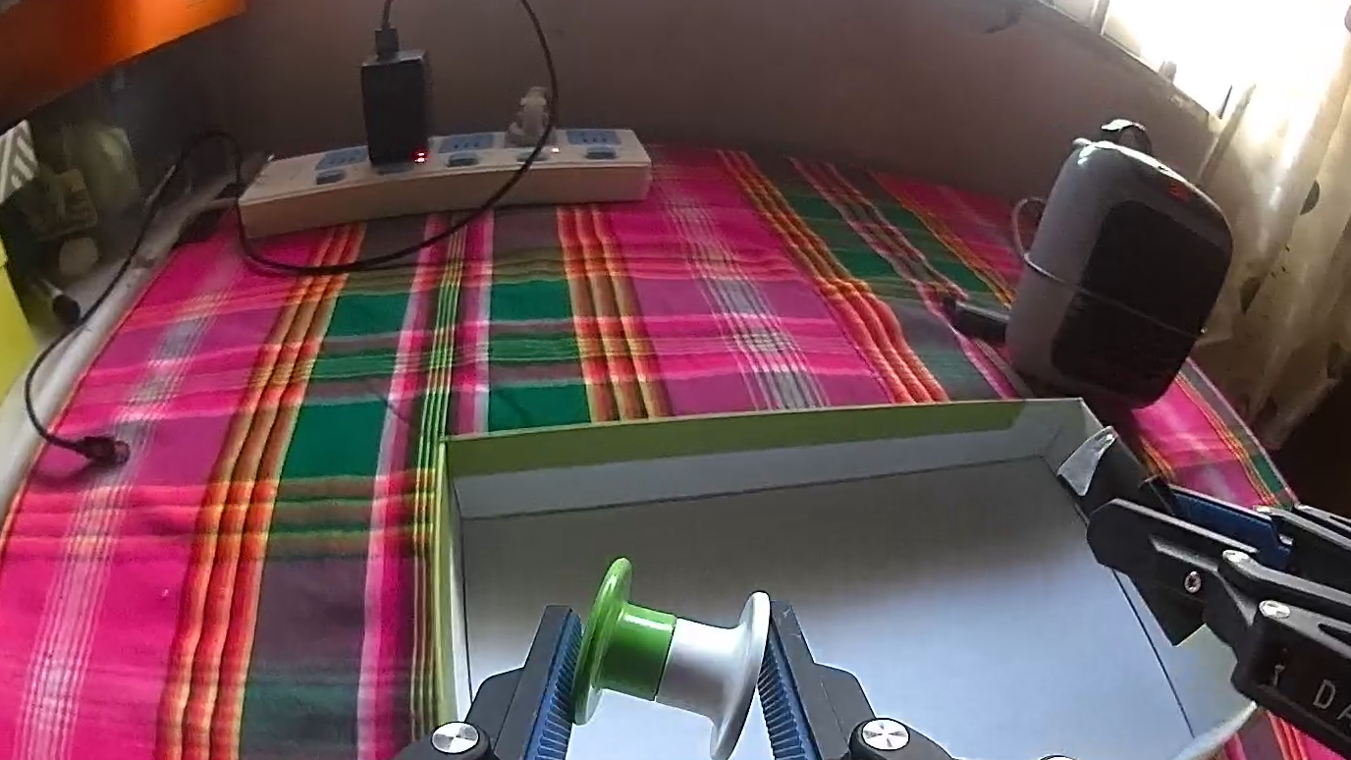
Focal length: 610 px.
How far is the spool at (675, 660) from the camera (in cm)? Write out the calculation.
Physical size: about 3.1 cm
Edges: (582, 638), (756, 681)
Apparent size = sqrt((756 - 582)^2 + (681 - 638)^2) = 179 px
Depth = focal length * physical size / apparent size = 610 * 3.1 / 179 = 10.6 cm
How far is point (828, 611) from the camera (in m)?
0.172
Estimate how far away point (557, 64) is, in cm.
39.8
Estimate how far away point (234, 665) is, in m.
0.134
